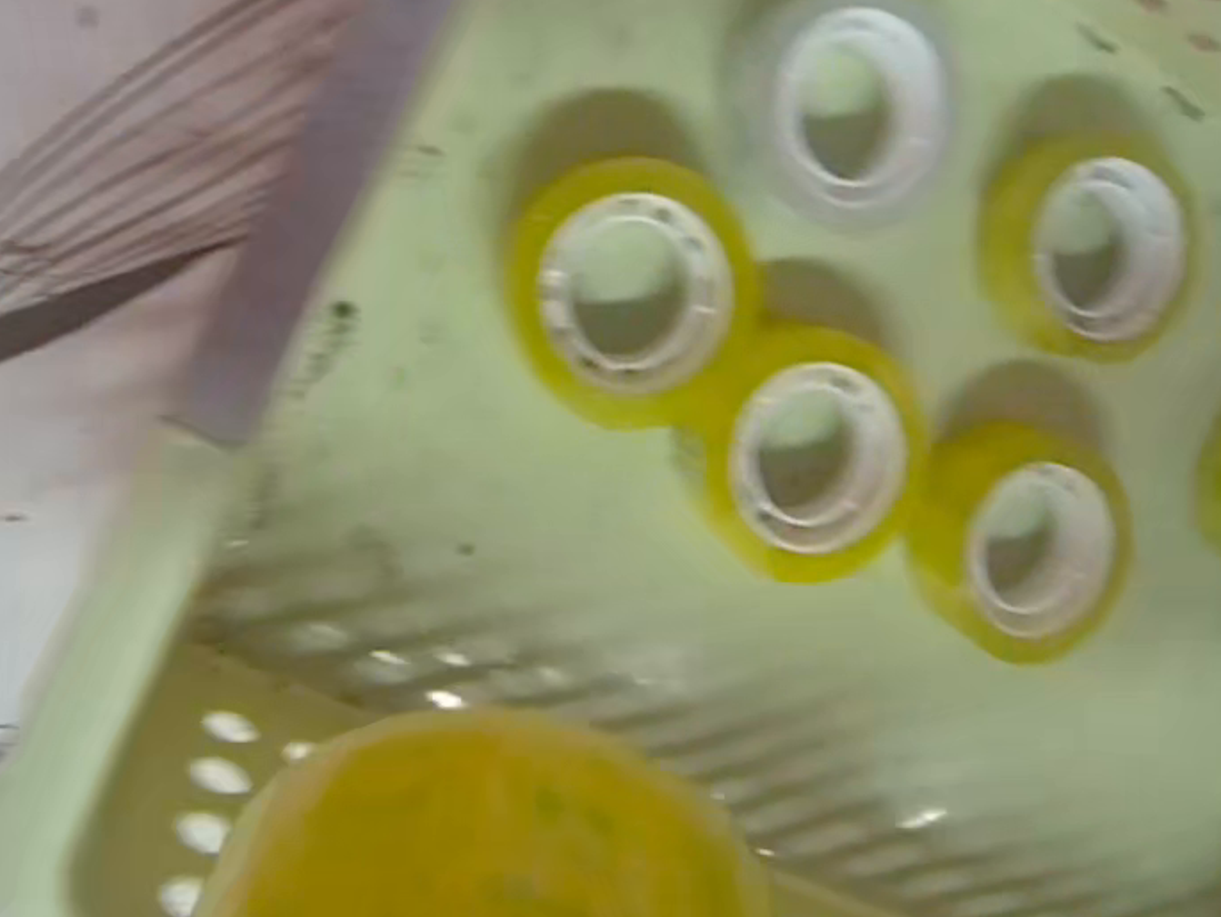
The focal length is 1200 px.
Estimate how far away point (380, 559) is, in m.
0.231
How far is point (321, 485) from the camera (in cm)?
22.6
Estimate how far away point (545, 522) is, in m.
0.240
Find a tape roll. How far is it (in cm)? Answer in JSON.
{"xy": [1015, 540], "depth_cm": 27.4}
